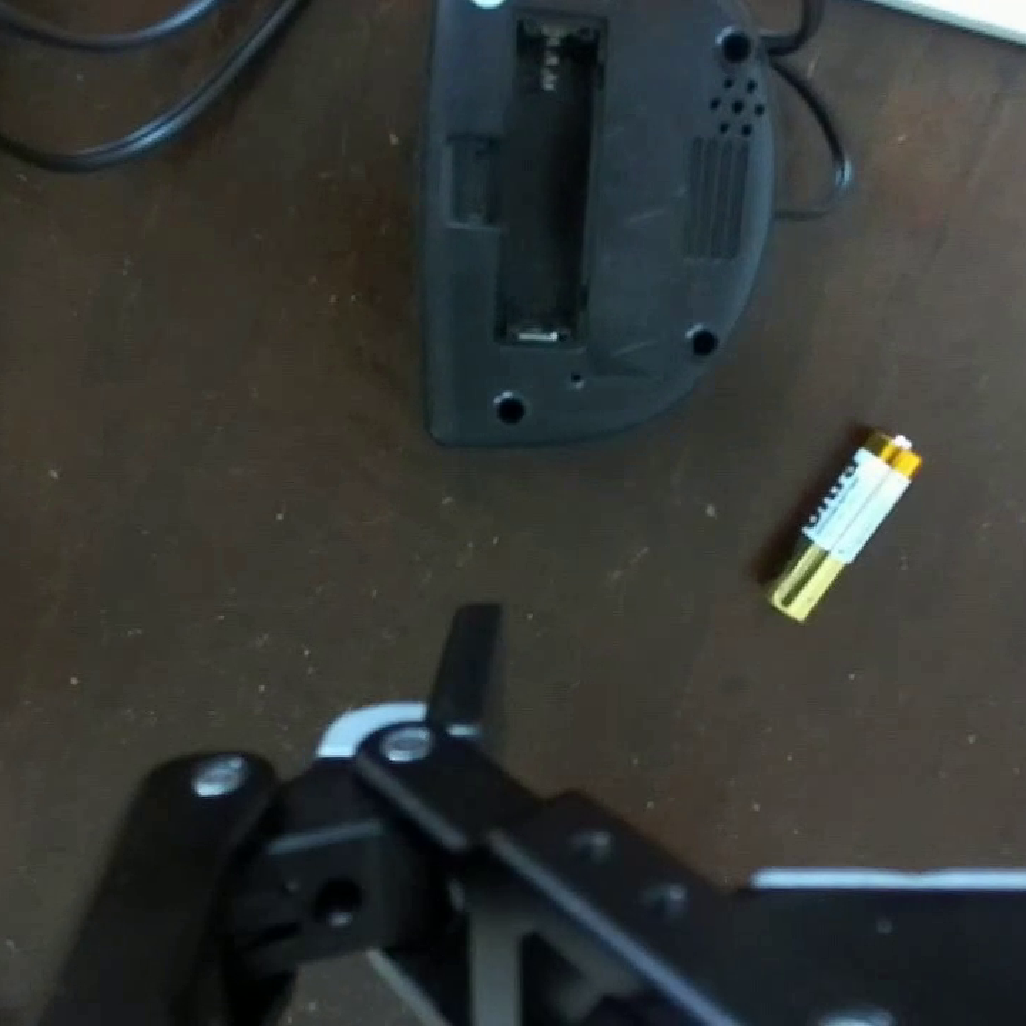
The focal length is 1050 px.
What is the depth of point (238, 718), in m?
0.26
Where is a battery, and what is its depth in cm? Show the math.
Pixel: (859, 500)
Edge pixels: (781, 610), (905, 437)
Size in pixels = √((905 - 781)² + (610 - 437)²) = 213 px
Actual size ≈ 5.1 cm
Distance = focal length · actual size / size in pixels = 1050 · 5.1 / 213 = 25.1 cm
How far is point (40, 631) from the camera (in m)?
0.25
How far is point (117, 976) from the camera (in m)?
0.08
